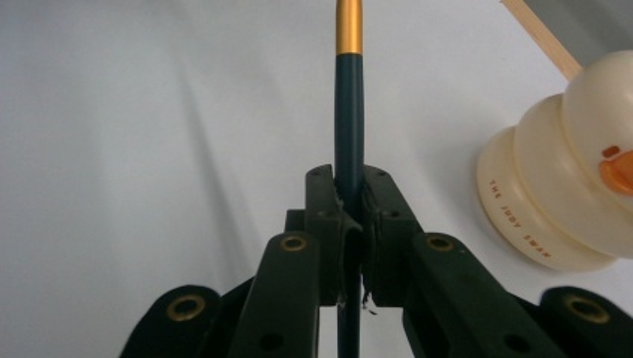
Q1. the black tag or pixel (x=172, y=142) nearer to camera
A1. no black tag in this image

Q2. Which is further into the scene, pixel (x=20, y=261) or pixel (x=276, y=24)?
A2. pixel (x=276, y=24)

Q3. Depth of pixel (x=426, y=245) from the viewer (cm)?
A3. 7.1

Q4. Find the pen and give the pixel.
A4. (x=348, y=112)

